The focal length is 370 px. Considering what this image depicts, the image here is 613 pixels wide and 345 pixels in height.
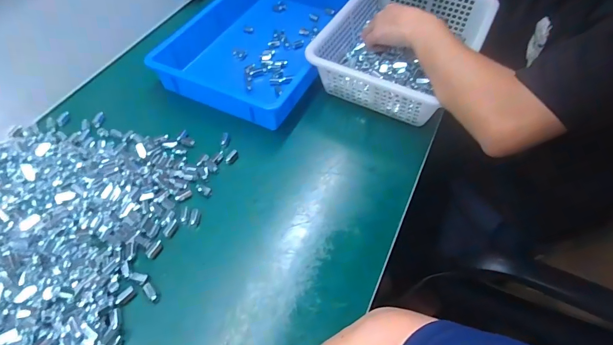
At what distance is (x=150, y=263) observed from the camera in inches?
17.68

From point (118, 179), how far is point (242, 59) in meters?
0.304

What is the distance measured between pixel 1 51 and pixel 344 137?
1.867ft

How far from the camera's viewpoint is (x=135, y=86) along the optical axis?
723 millimetres

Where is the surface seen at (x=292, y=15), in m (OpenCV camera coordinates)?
(-0.028, -0.323, 0.755)

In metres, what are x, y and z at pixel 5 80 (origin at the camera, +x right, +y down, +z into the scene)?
(-0.487, -0.149, 0.599)

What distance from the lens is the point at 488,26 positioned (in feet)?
1.903

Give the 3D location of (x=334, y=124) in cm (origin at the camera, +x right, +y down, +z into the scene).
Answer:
(4.7, -8.0, 60.7)

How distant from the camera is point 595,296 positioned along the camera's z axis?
1.942 ft

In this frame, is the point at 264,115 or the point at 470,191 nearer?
the point at 264,115

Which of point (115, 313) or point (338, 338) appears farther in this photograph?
point (115, 313)

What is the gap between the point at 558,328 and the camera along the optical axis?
2.136ft

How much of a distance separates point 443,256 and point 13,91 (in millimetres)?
839

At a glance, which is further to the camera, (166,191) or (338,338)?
(166,191)

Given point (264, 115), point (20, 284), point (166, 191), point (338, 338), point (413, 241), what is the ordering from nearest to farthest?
point (338, 338), point (20, 284), point (166, 191), point (264, 115), point (413, 241)

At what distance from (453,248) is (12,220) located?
0.723 m

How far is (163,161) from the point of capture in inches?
20.90

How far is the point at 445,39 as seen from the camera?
1.582 feet

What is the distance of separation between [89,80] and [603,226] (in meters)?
1.041

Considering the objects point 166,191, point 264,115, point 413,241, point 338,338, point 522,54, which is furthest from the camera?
point 413,241

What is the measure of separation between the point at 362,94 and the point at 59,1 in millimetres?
555

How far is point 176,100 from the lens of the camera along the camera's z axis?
744 mm

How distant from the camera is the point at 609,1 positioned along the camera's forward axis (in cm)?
44.1
